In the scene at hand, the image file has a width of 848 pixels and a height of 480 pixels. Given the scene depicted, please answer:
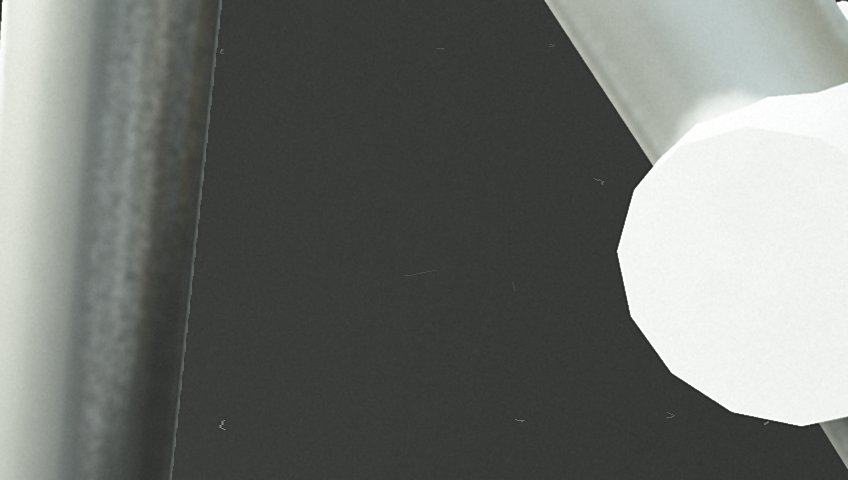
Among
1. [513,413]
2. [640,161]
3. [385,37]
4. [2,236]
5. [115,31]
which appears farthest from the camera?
[385,37]

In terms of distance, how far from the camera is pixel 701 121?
1.380 ft

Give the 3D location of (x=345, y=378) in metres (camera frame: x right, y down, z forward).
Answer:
(-0.030, 0.053, 0.919)

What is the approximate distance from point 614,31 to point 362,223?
0.62m

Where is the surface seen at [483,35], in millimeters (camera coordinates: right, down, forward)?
(31, -105, 1227)

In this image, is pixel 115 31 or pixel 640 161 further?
pixel 640 161

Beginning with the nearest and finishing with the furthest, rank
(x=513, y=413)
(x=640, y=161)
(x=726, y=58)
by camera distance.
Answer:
(x=726, y=58) < (x=513, y=413) < (x=640, y=161)

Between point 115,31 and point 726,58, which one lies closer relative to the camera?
point 726,58

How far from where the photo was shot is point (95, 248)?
498 mm

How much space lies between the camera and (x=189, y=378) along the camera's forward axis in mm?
920

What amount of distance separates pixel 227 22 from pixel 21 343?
29.30 inches

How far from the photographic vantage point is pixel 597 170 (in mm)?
1083

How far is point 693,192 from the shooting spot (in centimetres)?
41.6

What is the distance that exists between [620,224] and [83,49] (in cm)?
58.2

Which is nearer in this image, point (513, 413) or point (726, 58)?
point (726, 58)

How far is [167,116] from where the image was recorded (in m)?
0.49

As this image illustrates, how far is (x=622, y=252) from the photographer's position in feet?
1.40

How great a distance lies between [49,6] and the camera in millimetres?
472

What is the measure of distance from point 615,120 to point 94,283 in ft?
2.14

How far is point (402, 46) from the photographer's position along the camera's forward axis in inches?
47.81

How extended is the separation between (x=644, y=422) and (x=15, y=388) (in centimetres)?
40.8

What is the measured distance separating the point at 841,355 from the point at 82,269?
167 millimetres

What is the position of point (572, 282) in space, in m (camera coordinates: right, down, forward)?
(0.061, 0.018, 0.987)
